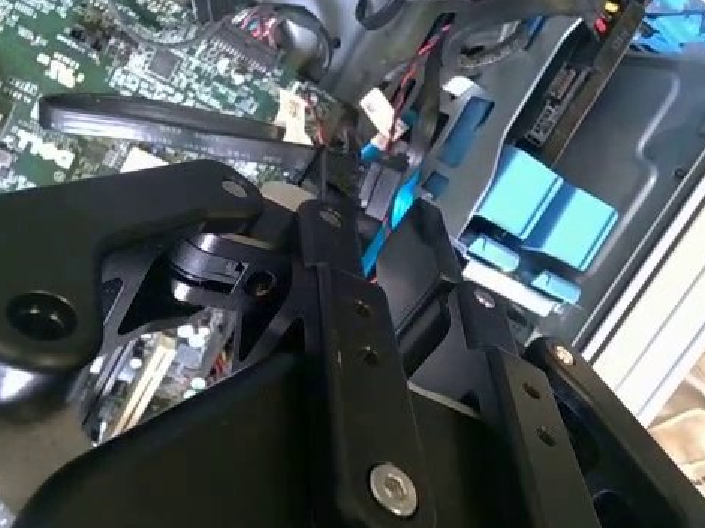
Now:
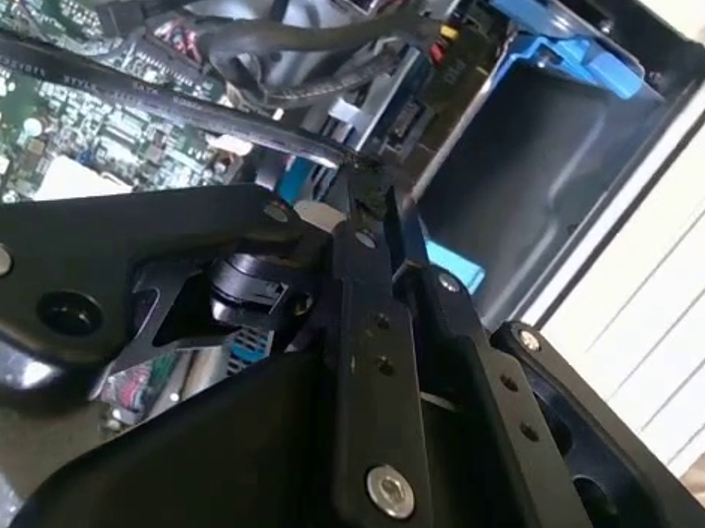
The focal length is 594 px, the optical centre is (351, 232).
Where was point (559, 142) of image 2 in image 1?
[633, 106]
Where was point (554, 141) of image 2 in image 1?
[627, 105]
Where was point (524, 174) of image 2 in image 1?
[602, 135]
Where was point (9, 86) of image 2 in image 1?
[78, 77]
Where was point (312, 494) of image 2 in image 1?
on the gripper
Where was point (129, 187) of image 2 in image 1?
hidden
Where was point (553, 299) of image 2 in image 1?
[679, 229]
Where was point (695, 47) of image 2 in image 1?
out of view
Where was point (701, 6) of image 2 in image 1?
out of view
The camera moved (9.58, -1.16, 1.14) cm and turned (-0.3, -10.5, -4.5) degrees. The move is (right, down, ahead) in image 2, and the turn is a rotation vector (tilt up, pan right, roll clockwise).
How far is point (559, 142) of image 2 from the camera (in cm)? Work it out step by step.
Match in image 1: (633, 106)
Lens distortion: small
Without the rotation = (633, 106) rotated by (0.3, 10.5, 4.5) degrees = (792, 118)
Shift in x = 792 - 559 = 233 px
Pixels from centre = 792 - 351 = 441 px
Depth = (focal length · move right - pixels from centre · move ahead) / shift = (594 · 9.58 - 441 · 1.14) / 233 = (5690.52 - 502.74) / 233 = 5187.78 / 233 = 22.3 cm
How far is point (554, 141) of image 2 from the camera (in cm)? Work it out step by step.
Match in image 1: (627, 105)
Lens distortion: small
Without the rotation = (627, 105) rotated by (0.3, 10.5, 4.5) degrees = (785, 116)
Shift in x = 785 - 554 = 231 px
Pixels from centre = 785 - 351 = 434 px
Depth = (focal length · move right - pixels from centre · move ahead) / shift = (594 · 9.58 - 434 · 1.14) / 231 = (5690.52 - 494.76) / 231 = 5195.76 / 231 = 22.5 cm
